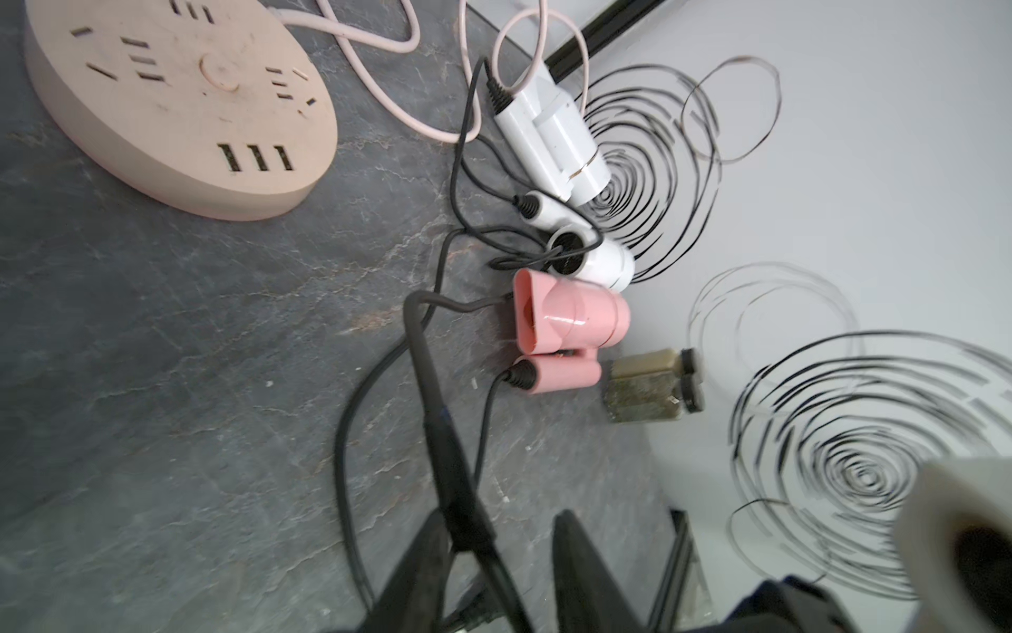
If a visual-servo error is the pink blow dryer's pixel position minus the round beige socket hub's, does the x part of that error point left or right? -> right
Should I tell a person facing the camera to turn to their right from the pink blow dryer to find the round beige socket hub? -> yes
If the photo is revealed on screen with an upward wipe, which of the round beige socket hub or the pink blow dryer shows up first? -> the pink blow dryer
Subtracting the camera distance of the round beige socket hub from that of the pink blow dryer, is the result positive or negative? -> positive
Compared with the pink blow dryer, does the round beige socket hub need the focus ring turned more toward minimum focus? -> yes
